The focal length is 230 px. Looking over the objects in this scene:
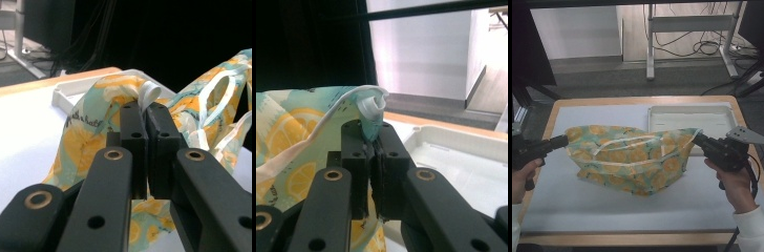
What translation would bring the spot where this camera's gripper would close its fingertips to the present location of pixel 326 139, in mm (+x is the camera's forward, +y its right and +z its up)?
(11, -21, -1)

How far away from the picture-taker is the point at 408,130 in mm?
501

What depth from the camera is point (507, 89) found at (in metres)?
2.03

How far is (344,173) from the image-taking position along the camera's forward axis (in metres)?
0.07

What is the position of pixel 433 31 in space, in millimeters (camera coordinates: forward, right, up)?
(1637, 348, 654)

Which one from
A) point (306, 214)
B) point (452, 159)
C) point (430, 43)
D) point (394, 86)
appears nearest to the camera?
point (306, 214)

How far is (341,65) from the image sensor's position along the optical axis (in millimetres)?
1572

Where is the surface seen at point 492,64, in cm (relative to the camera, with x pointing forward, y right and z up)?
(250.9, 110.4, 62.4)

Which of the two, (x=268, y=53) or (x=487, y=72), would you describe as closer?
(x=268, y=53)

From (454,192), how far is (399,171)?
2.1 centimetres

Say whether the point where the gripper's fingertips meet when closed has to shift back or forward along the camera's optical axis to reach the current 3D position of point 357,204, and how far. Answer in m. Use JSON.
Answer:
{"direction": "back", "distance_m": 0.031}

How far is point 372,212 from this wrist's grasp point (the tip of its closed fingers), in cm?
3.6

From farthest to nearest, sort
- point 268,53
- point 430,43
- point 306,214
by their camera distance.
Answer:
point 430,43 → point 268,53 → point 306,214

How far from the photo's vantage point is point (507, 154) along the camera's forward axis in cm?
38.6

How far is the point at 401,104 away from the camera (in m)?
1.98

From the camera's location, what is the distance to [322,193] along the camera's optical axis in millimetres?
61

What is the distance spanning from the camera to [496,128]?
5.065 feet

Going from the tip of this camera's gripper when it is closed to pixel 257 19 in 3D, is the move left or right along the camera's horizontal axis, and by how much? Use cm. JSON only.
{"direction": "left", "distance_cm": 69.3}

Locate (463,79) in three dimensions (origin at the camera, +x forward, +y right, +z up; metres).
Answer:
(1.735, 0.568, 0.334)

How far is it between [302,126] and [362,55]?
142.6cm

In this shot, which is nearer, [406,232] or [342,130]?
[406,232]

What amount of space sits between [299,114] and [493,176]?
1.049ft

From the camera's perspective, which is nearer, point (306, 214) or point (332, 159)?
point (306, 214)

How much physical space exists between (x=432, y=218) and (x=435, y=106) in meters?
1.89

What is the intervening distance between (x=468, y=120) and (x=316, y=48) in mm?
1172

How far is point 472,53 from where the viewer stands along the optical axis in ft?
5.64

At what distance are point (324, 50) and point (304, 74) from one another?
0.702 feet
